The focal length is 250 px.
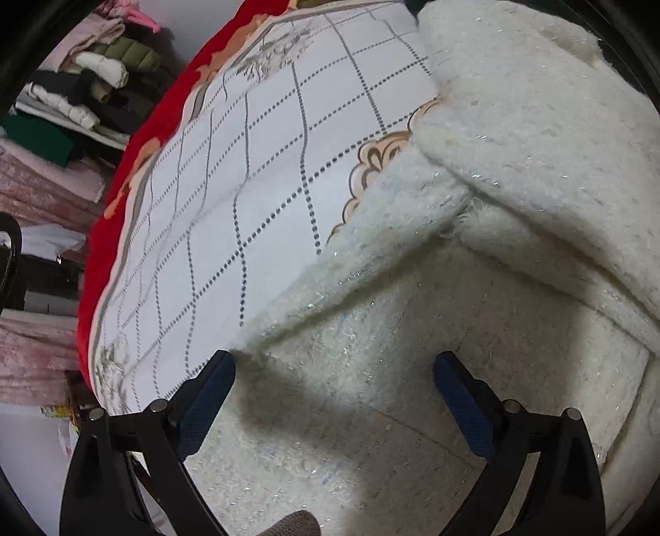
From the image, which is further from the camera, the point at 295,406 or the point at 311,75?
the point at 311,75

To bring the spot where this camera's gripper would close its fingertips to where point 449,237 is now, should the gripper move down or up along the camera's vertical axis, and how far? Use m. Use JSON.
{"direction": "up", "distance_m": 0.056}

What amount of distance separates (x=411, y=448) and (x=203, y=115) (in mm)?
412

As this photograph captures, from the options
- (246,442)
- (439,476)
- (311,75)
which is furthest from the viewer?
(311,75)

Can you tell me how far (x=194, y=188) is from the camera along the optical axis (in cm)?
21.8

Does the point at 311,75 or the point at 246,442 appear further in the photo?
the point at 311,75

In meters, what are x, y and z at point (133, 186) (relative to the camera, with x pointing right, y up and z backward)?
(-0.329, 0.154, -0.297)

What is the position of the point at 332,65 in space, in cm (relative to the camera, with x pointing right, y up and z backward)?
(-0.1, 20.7, -17.9)

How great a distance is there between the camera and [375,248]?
0.371 feet

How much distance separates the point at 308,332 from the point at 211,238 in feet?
0.371

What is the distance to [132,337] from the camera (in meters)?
0.218

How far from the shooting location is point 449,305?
112mm

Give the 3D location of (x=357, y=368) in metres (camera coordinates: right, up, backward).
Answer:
(0.012, -0.044, -0.121)

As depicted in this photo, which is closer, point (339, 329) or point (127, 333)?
point (339, 329)

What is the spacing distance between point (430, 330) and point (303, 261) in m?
0.074

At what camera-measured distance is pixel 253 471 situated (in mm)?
127

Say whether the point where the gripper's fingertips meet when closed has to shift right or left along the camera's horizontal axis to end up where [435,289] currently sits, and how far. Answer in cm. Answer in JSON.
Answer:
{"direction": "right", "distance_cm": 5.0}

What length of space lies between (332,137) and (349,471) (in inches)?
8.04

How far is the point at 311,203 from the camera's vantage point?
141 mm

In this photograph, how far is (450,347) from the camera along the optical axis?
108 mm

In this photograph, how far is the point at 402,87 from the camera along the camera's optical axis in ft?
0.447

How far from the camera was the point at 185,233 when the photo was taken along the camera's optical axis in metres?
0.202

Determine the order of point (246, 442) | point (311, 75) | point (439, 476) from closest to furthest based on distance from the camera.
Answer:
point (439, 476)
point (246, 442)
point (311, 75)

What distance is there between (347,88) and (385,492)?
10.92 inches

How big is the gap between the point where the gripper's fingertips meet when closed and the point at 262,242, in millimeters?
75

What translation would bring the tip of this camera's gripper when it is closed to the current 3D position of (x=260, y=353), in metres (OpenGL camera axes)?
(-0.040, -0.006, -0.002)

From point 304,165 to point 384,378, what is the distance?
136 millimetres
